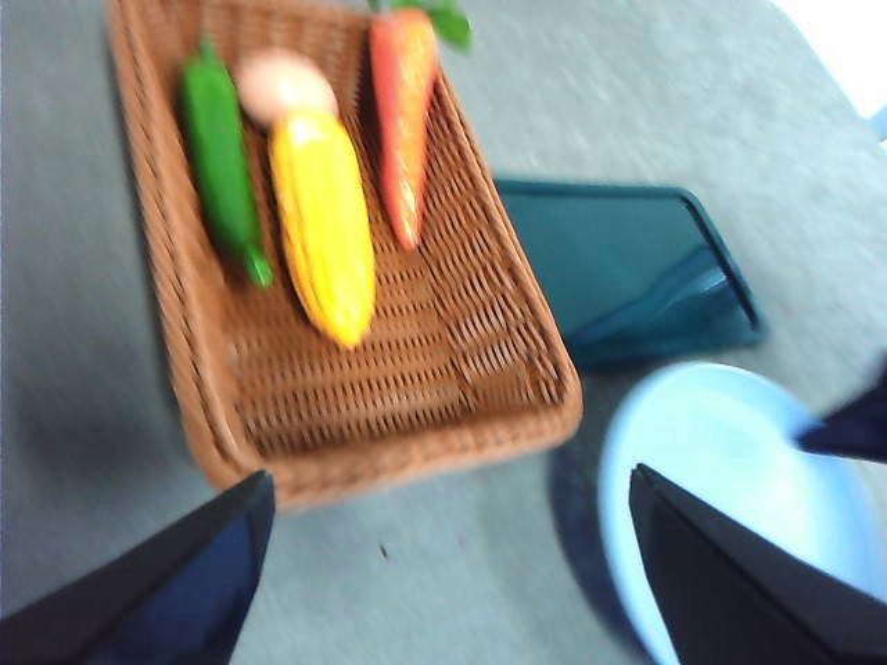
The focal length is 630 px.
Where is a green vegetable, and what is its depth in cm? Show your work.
Position in the image: (223, 154)
Opposite edges: (192, 169), (245, 159)
Apparent size = √((245 − 192)² + (169 − 159)²) = 54 px
Actual size ≈ 2.8 cm
Distance from the camera = focal length × actual size / apparent size = 630 × 2.8 / 54 = 32.7 cm
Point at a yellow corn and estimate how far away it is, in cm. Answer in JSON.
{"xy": [322, 229], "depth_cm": 32.1}
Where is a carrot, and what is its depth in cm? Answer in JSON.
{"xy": [404, 112], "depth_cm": 38.9}
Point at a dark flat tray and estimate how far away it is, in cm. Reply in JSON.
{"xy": [624, 265], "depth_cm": 50.9}
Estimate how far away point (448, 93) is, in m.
0.413
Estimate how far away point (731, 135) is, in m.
0.719
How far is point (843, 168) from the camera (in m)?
0.817
